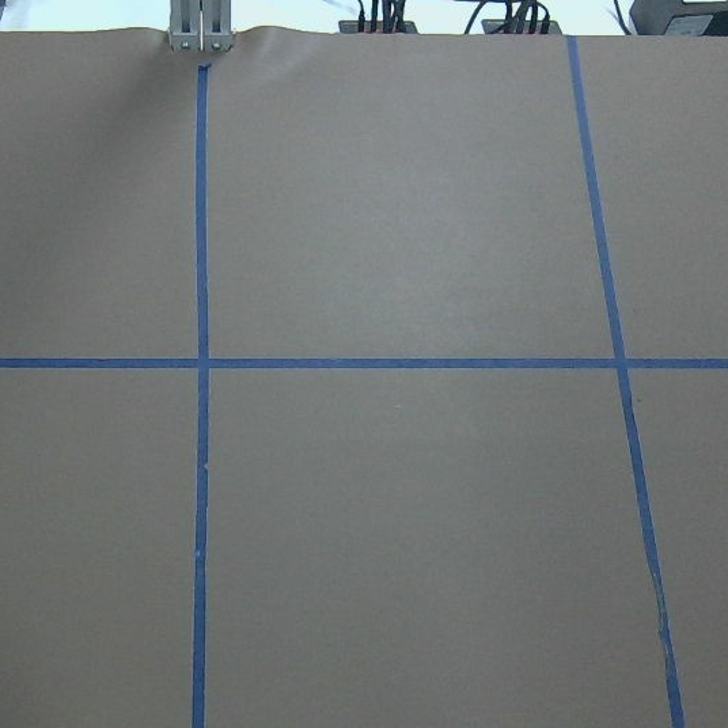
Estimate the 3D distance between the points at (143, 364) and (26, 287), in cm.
14.5
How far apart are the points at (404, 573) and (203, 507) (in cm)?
18.6
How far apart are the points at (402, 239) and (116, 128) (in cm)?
32.2
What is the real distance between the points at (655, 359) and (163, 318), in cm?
47.0
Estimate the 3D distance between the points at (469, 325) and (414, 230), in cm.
11.7
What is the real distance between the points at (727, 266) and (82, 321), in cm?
64.0
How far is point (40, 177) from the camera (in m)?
0.975
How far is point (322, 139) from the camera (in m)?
0.993
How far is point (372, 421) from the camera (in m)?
0.880
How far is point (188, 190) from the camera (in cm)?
97.2
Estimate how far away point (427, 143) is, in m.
0.994
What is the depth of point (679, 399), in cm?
89.3
